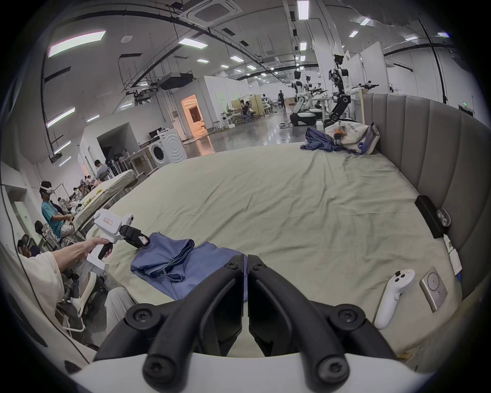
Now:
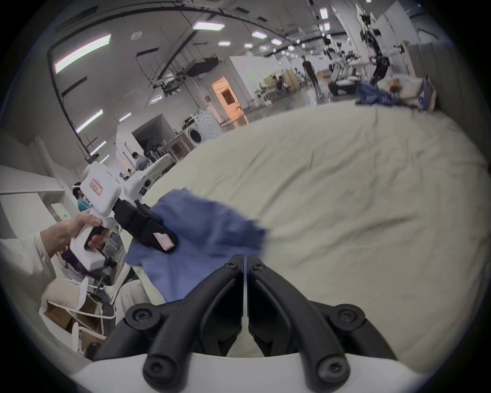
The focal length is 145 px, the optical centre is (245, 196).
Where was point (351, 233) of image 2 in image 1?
[261, 254]
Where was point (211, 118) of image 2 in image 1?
[175, 137]
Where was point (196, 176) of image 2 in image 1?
[161, 203]
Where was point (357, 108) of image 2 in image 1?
[300, 153]
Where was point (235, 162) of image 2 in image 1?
[194, 196]
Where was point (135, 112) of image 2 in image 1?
[104, 116]
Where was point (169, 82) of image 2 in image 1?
[142, 91]
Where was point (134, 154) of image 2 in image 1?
[97, 162]
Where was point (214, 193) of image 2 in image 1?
[178, 222]
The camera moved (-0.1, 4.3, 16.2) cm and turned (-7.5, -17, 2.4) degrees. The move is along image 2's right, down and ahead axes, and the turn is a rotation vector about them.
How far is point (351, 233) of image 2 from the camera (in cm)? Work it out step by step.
Same point in image 1: (261, 254)
Lens distortion: too large to triangulate
Depth by eye ≈ 16.1 cm
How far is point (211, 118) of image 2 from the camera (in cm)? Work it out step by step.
Same point in image 1: (175, 137)
Lens distortion: too large to triangulate
Depth by eye ≈ 293.5 cm
